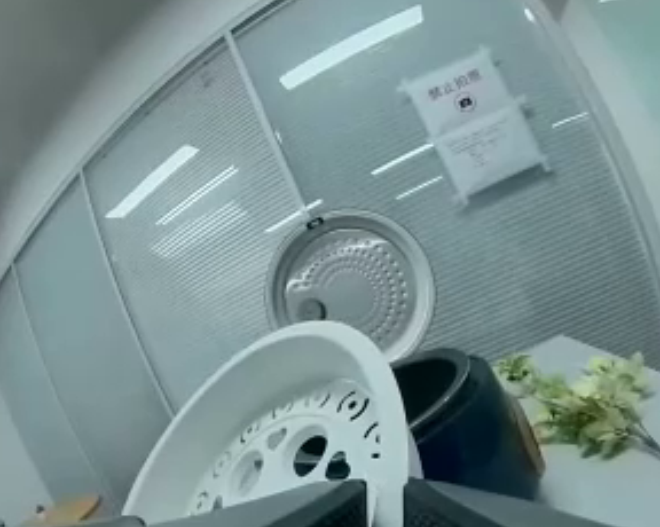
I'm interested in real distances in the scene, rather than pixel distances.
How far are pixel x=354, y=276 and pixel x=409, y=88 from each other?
About 36.9 inches, straight-line.
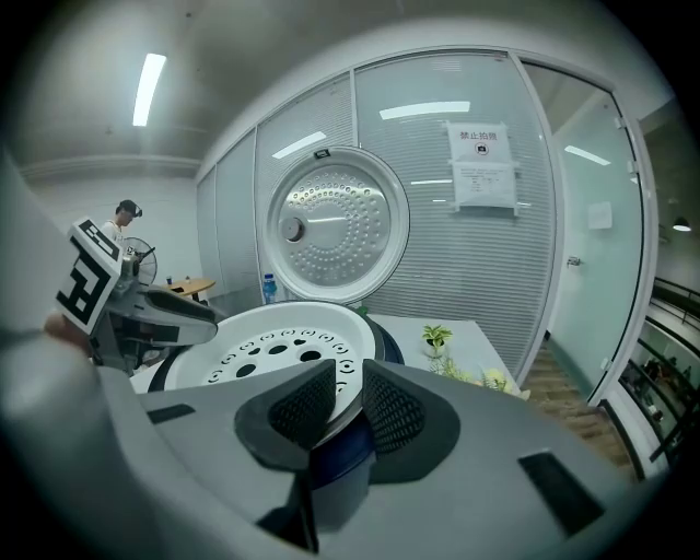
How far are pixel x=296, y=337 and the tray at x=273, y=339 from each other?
About 1.5 inches, straight-line.
